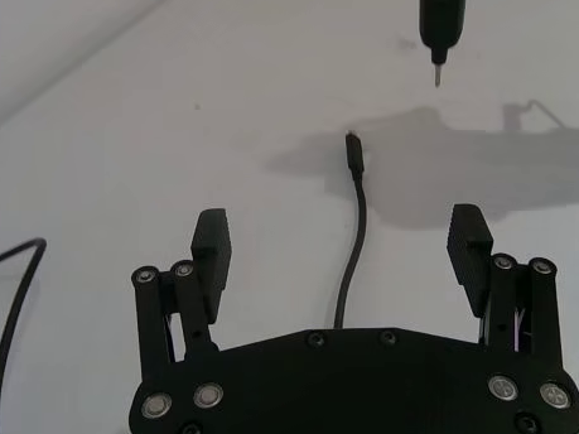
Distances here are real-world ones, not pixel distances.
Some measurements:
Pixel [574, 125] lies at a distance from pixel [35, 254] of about 38.2 cm.
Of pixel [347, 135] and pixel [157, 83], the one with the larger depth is pixel [157, 83].
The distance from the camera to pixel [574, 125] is 31.9 cm.
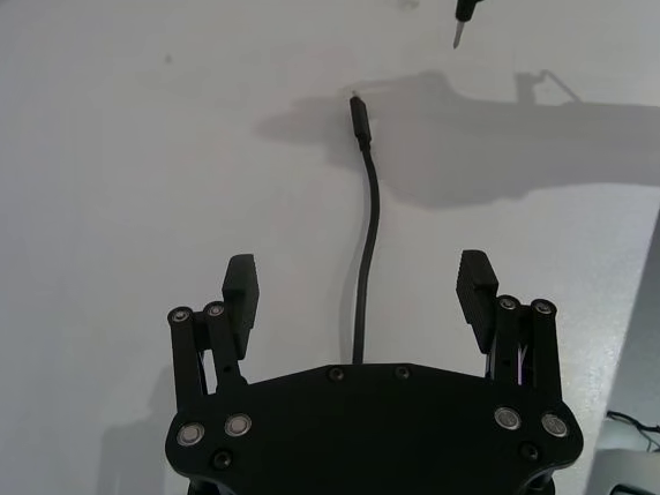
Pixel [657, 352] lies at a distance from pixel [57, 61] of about 121.1 cm.
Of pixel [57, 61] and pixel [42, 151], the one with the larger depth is pixel [57, 61].
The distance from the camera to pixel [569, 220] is 24.1 cm.
